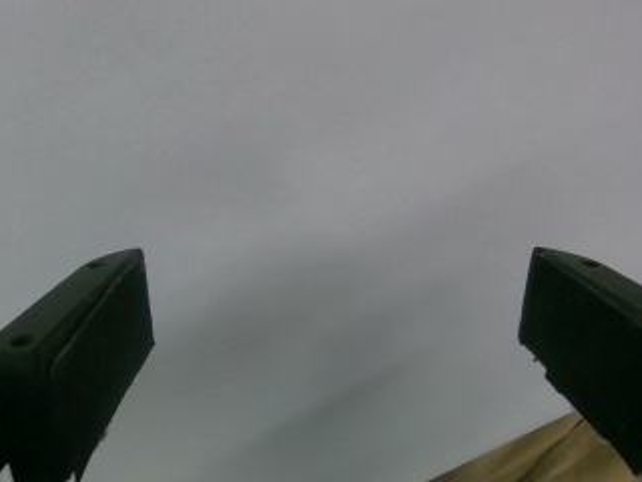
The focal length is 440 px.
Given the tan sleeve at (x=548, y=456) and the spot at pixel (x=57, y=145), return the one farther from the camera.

The tan sleeve at (x=548, y=456)

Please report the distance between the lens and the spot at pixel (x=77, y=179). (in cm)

15.2 cm

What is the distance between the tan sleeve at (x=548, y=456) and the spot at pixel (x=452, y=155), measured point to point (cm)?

14.3 cm

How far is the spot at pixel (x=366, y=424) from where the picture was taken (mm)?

181 mm

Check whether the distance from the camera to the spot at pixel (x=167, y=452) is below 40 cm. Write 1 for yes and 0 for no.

1

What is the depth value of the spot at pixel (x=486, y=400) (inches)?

7.5 in

